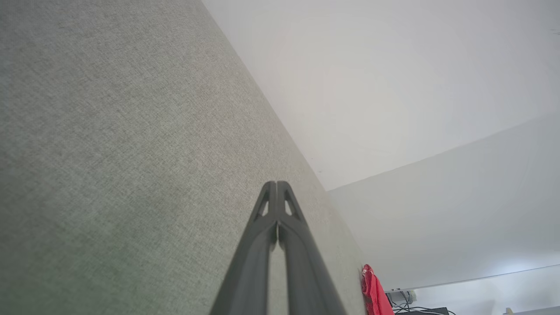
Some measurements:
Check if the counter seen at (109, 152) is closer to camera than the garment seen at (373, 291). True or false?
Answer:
true
